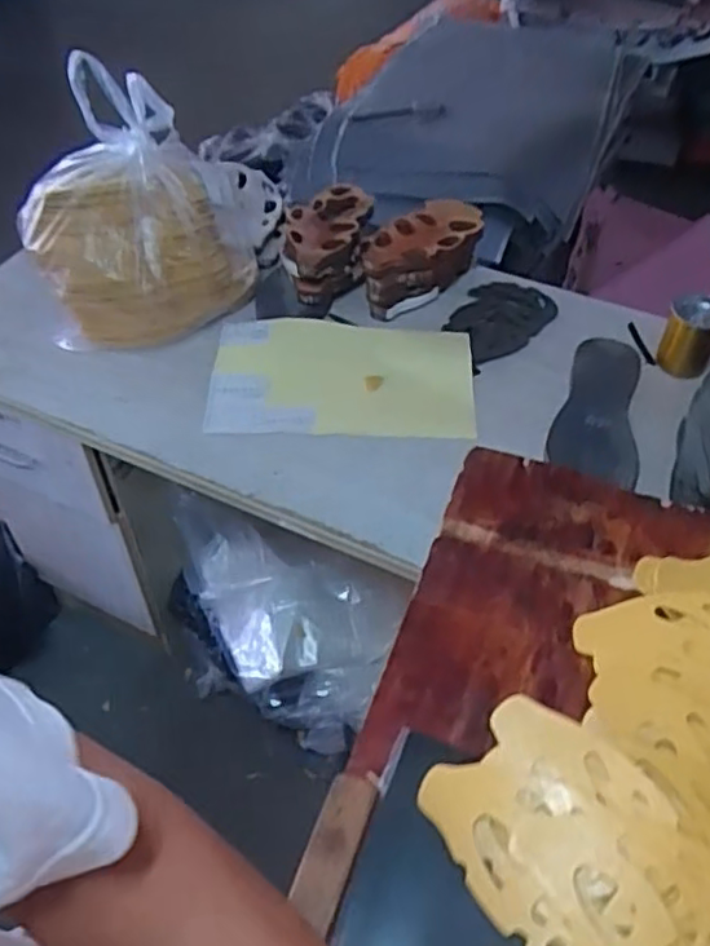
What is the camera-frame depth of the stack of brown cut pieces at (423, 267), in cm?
118.6
